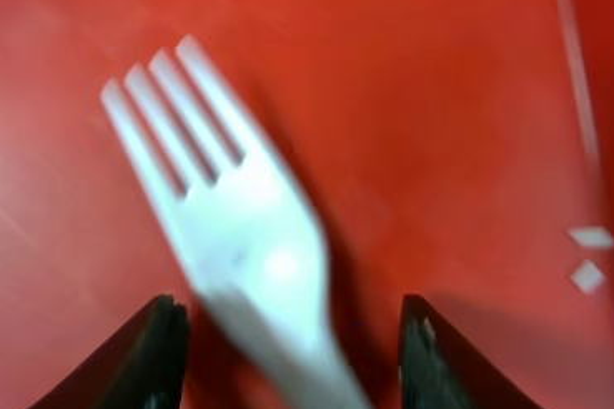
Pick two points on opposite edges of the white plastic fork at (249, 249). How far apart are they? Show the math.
Physical size ≈ 2.6 cm
Opposite edges: (189, 280), (317, 216)
Size in pixels = √((317 - 189)² + (280 - 216)²) = 143 px
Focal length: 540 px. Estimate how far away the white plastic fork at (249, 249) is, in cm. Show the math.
Distance = focal length · physical size / size in pixels = 540 · 2.6 / 143 = 9.8 cm
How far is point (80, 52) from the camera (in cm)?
11.2
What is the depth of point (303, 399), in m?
0.091
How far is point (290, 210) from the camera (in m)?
0.096
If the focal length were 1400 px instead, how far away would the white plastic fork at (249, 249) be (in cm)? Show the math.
Distance = focal length · physical size / size in pixels = 1400 · 2.6 / 143 = 25.5 cm
